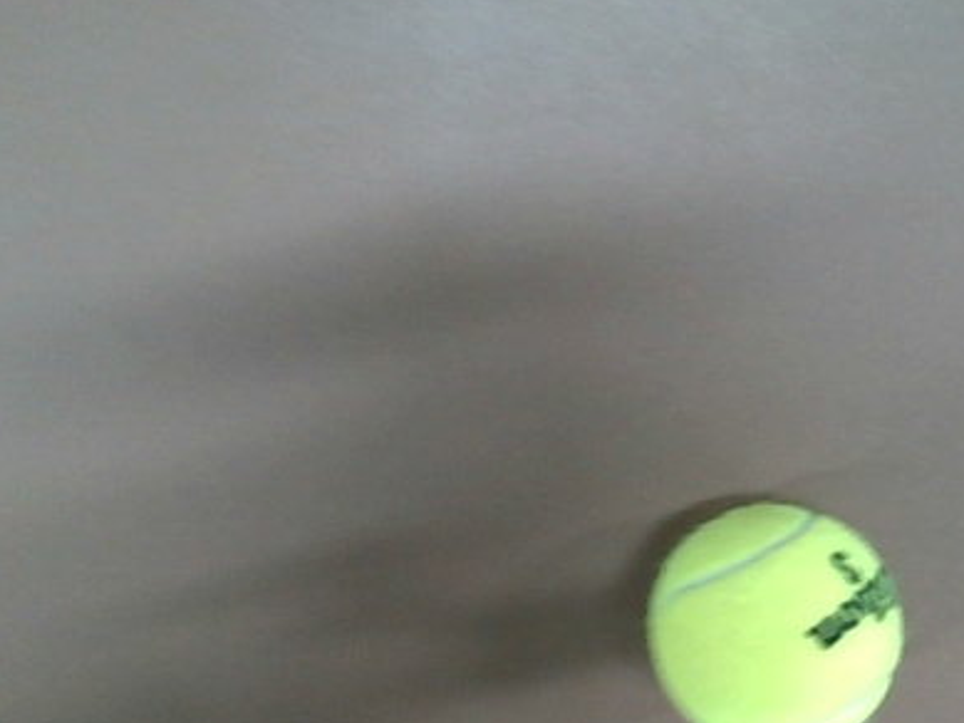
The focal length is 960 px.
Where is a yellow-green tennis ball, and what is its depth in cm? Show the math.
Location: (779, 625)
Edges: (669, 700), (881, 559)
Size in pixels = √((881 − 669)² + (700 − 559)²) = 255 px
Real size ≈ 7.1 cm
Depth = focal length × real size ÷ size in pixels = 960 × 7.1 ÷ 255 = 26.7 cm
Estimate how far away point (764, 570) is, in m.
0.257
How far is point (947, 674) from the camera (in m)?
0.317
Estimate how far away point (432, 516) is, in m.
0.292
